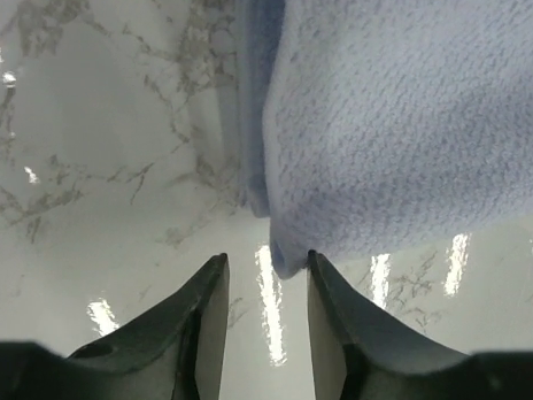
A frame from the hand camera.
1. What's the straight-line gap from fingertip to the towel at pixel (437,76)? (Unit: metres) Number only.
0.086
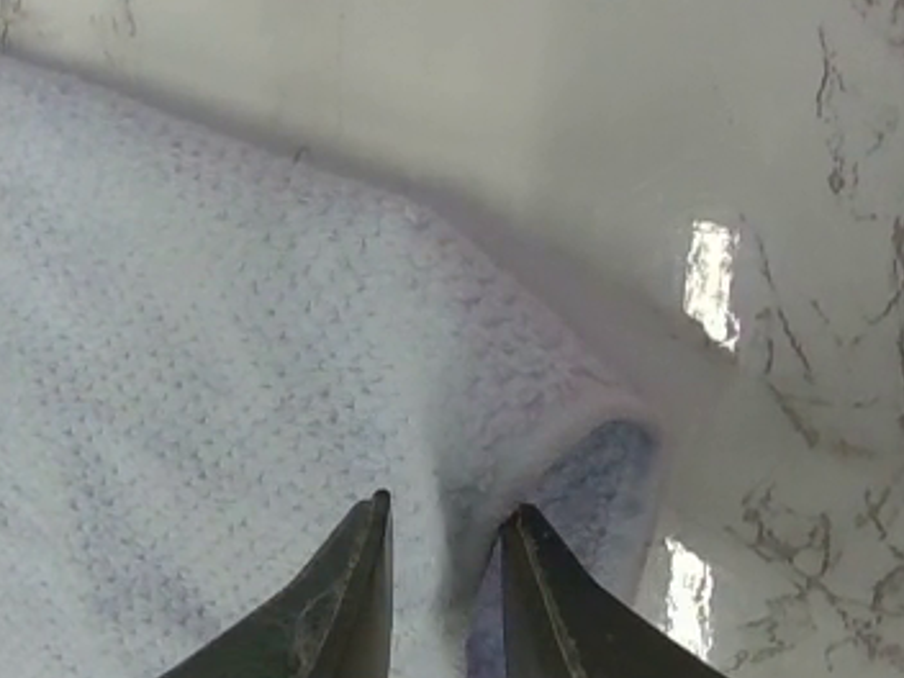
2. What's the straight-line gap from fingertip to the towel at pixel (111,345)? (Unit: metres) Number only.
0.102
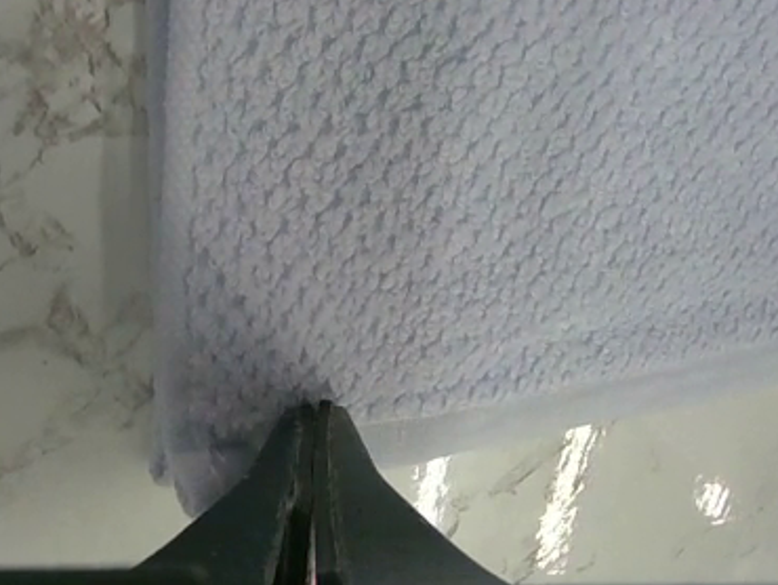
3. What's the straight-line gap from fingertip to the towel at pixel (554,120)? (Unit: metres) Number only.
0.068
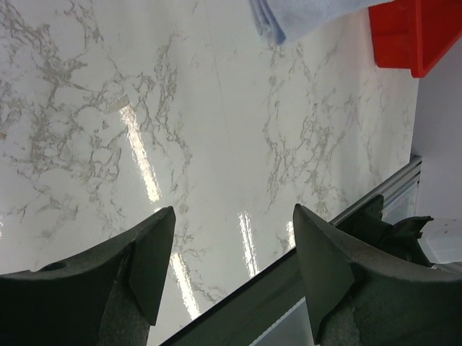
4. What's the straight-line gap from fingertip to the towel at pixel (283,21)? (Unit: metres) Number only.
0.271
